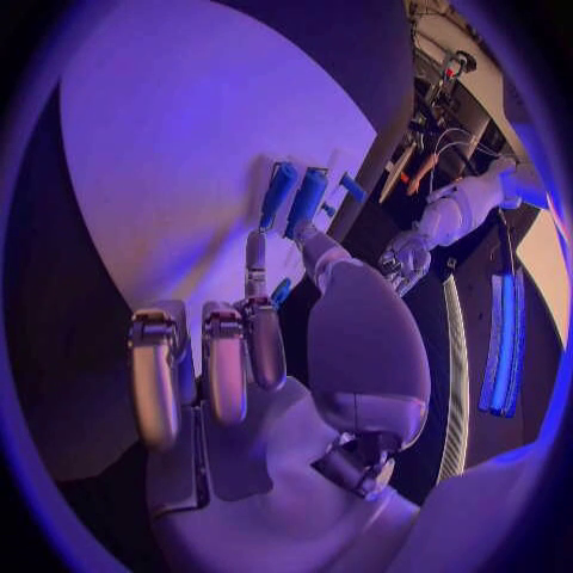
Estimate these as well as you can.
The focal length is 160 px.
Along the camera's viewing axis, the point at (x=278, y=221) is 15.2 centimetres out.
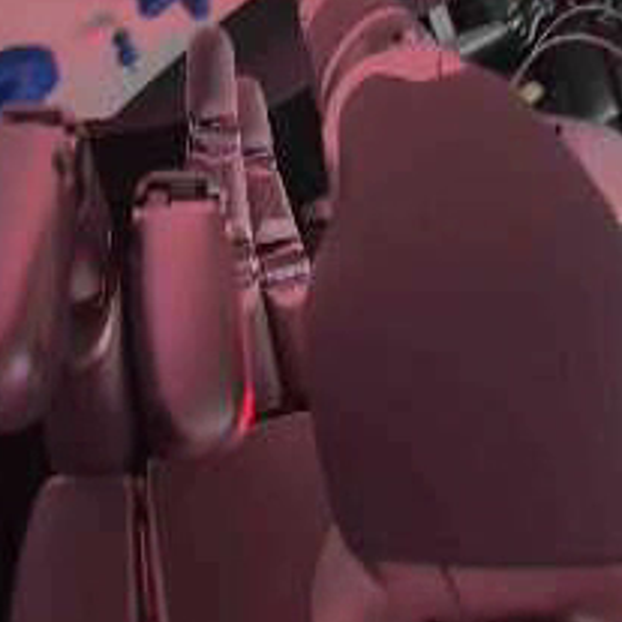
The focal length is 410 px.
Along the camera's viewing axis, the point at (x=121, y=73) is 28.8 centimetres out.
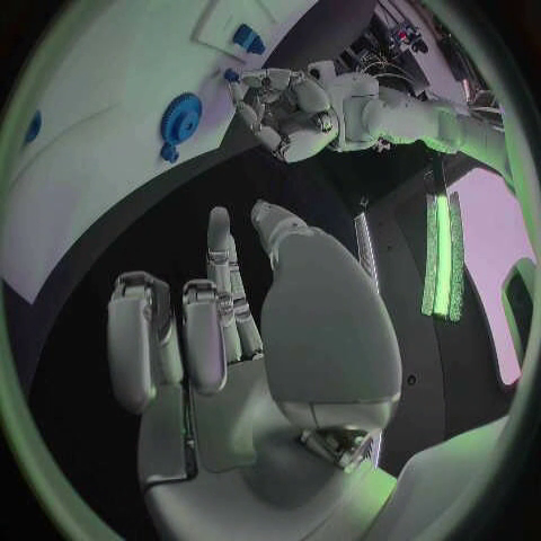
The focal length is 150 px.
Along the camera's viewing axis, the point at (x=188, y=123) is 14.0 centimetres out.
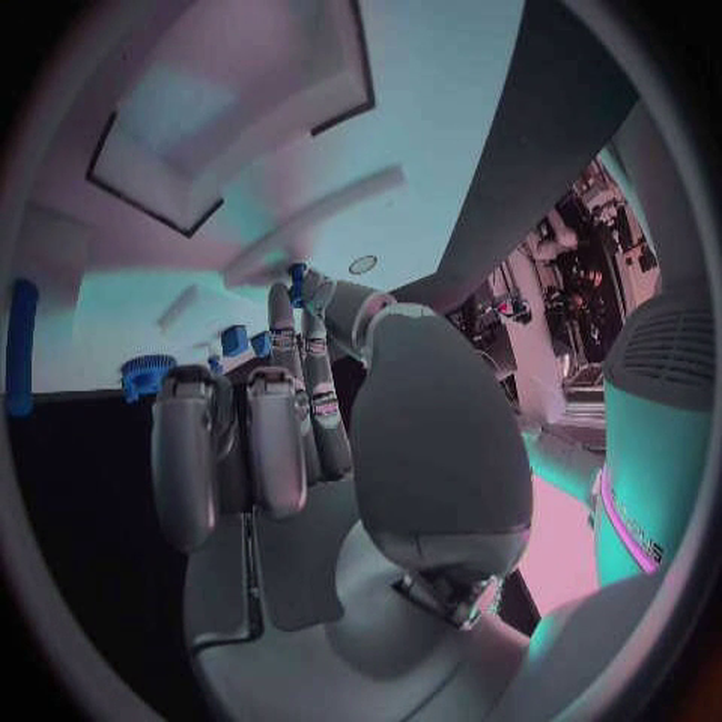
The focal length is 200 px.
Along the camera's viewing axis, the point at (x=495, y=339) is 126.8 centimetres out.
